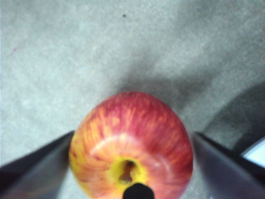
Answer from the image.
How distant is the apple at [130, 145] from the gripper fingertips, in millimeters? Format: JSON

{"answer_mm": 45}

